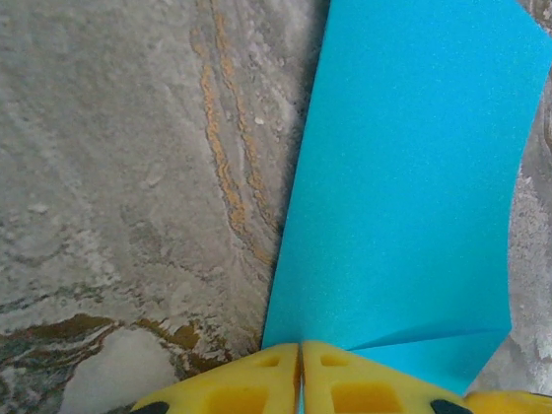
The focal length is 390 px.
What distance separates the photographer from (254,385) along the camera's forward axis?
0.069 meters

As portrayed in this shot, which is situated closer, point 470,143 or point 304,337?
point 304,337

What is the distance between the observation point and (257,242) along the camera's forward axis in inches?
3.15

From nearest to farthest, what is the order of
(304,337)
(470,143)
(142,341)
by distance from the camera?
(142,341) → (304,337) → (470,143)

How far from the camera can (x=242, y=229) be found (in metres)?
0.077

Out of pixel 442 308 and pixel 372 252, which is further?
pixel 442 308

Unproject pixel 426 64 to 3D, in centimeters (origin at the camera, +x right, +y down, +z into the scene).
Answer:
(3.7, -3.5, 9.5)

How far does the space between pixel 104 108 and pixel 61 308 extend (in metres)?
0.032

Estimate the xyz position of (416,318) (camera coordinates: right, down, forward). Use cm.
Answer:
(4.3, 3.4, 11.5)

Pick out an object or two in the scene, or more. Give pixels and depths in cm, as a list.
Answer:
- paper (415, 158): 10.0 cm

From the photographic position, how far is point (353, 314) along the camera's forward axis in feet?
0.326

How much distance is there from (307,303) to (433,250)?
0.047m

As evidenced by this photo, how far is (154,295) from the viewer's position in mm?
70

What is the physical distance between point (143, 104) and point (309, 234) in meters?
0.043

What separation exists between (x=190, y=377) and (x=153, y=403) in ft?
0.050

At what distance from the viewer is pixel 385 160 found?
0.310 ft

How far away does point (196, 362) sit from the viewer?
0.255ft

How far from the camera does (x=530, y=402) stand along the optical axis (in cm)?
12.8
